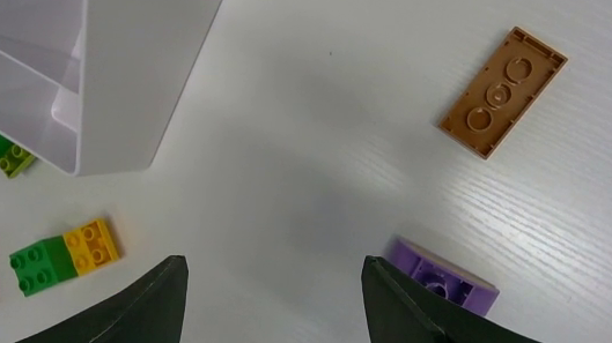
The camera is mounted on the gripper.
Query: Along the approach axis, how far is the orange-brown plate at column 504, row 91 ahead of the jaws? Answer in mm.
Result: Approximately 124 mm.
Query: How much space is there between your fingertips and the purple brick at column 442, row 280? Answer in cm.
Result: Approximately 13.4 cm.
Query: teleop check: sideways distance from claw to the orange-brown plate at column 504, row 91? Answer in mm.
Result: Right: 125 mm.
